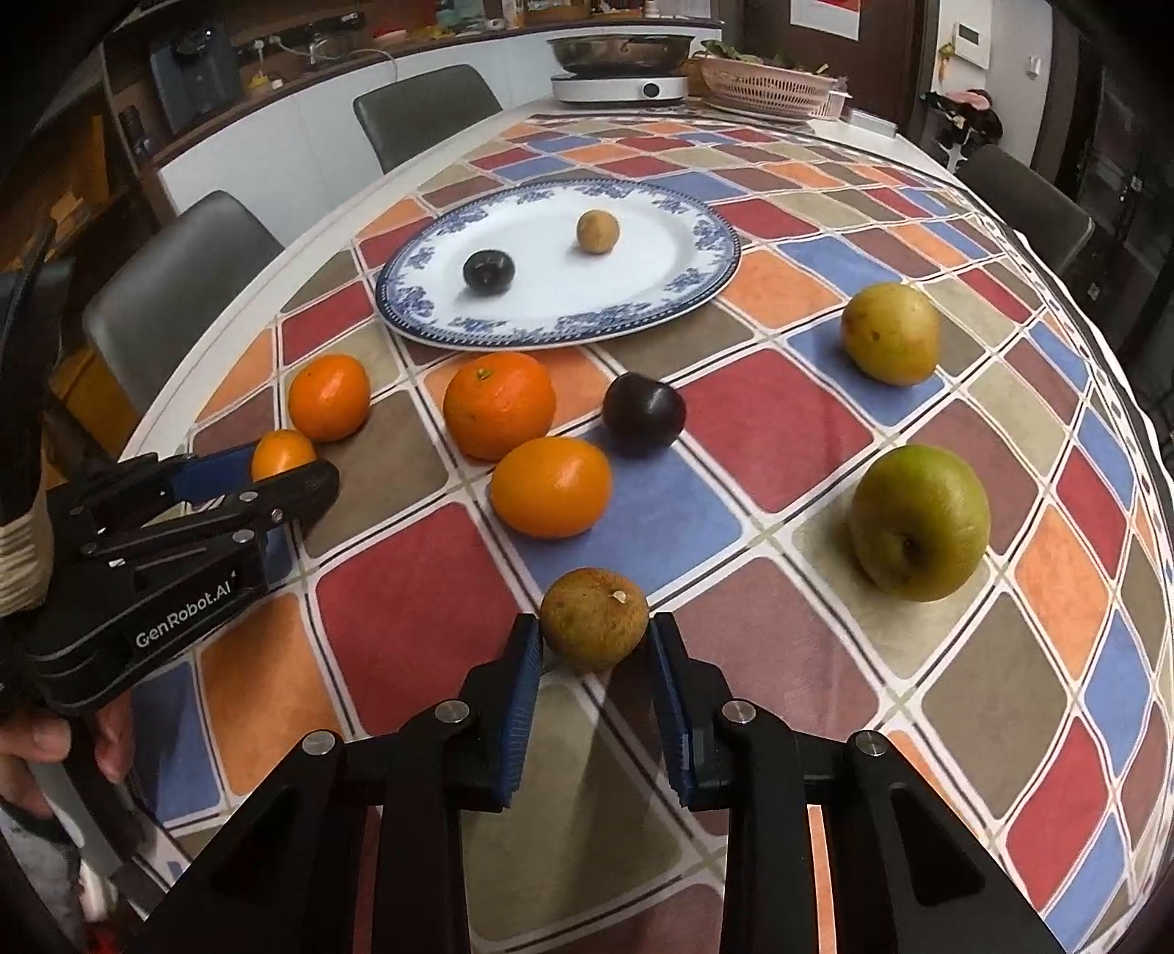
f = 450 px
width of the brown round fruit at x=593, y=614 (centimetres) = 2.6
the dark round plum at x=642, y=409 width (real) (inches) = 1.1
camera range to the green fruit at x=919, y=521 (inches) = 4.1
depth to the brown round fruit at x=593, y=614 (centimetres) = 10.6
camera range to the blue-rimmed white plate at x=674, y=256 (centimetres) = 23.0
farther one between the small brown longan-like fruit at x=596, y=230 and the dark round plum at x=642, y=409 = small brown longan-like fruit
